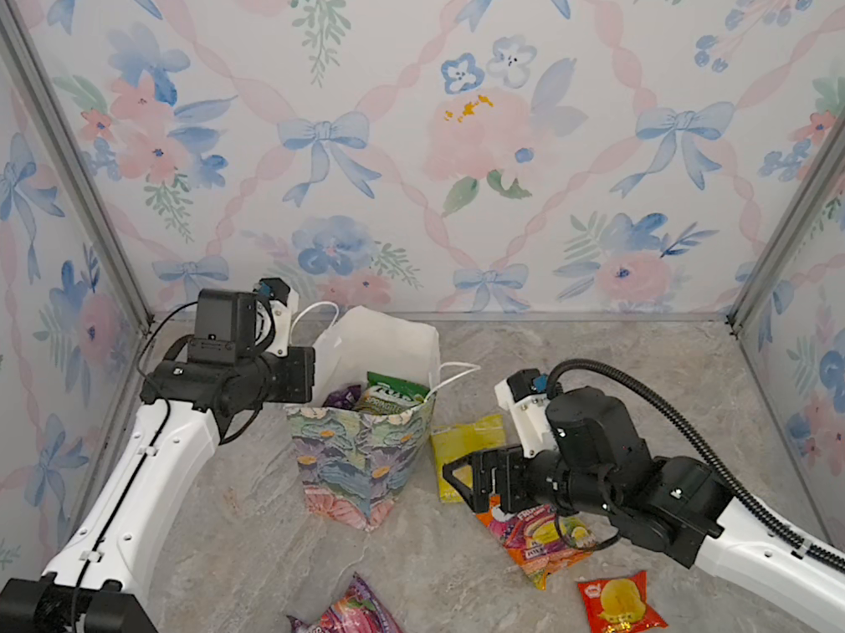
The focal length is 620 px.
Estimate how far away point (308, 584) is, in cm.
89.8
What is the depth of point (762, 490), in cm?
100.1
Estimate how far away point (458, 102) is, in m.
0.94
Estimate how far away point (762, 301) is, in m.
1.20
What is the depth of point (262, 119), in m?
0.96
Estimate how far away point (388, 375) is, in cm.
98.0
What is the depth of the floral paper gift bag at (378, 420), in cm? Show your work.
Edge pixels: (366, 527), (389, 313)
Real size: about 32.0 cm
Size in the image = sqrt((389 - 366)^2 + (527 - 313)^2) = 215 px
Depth = focal length * real size / size in the image = 620 * 32.0 / 215 = 92.3 cm
